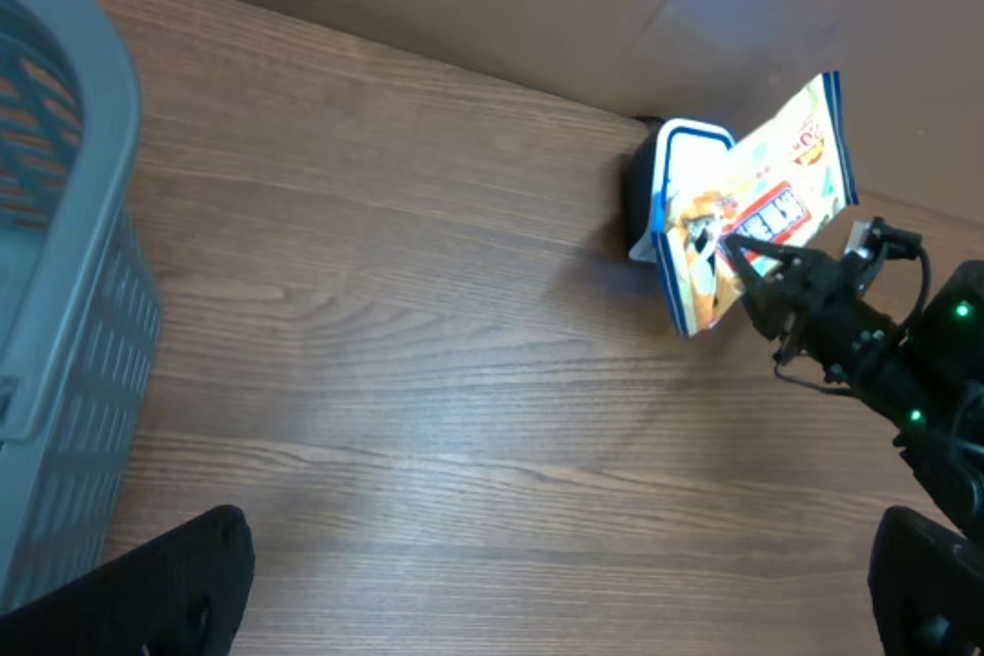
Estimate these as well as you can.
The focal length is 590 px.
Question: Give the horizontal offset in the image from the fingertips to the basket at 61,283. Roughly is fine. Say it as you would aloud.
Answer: One hundred sixty-two millimetres left

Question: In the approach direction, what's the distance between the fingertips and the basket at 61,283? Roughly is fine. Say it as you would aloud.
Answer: One hundred ten millimetres

